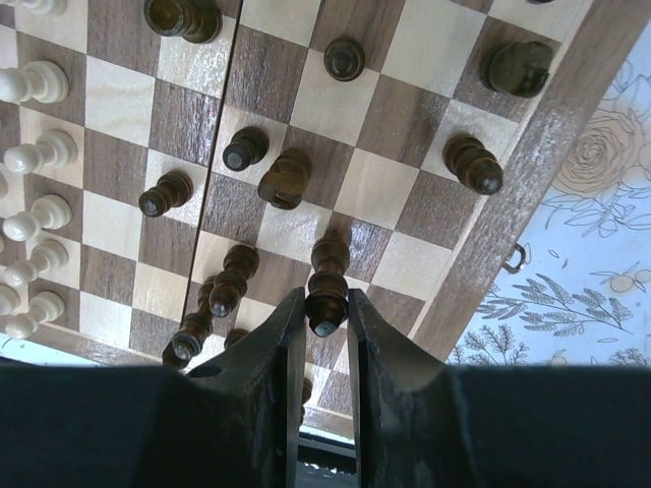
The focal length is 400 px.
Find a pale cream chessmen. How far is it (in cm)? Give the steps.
Location: (55, 147)
Opposite edges: (8, 168), (74, 141)
Apparent size = √((74 - 8)² + (168 - 141)²) = 71 px
True size ≈ 2.8 cm
Depth = focal length · true size / apparent size = 400 · 2.8 / 71 = 15.8 cm
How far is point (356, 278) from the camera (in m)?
0.198
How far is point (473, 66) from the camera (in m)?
0.152
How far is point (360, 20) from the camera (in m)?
0.148
